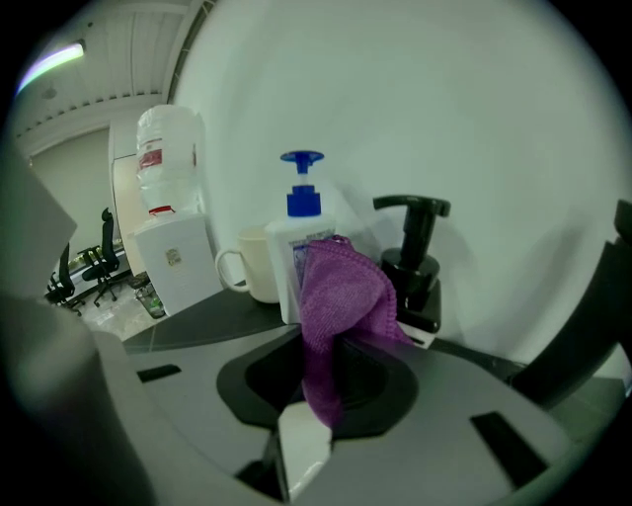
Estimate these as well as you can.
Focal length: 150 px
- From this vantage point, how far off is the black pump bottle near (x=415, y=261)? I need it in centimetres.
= 9.2
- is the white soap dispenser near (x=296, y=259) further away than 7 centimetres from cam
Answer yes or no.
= Yes
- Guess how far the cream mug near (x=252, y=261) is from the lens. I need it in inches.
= 6.2
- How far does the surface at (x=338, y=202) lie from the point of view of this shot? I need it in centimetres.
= 16.2
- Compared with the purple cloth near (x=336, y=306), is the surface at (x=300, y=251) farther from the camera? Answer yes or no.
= Yes
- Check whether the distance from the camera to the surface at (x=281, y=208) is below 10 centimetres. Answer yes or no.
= No
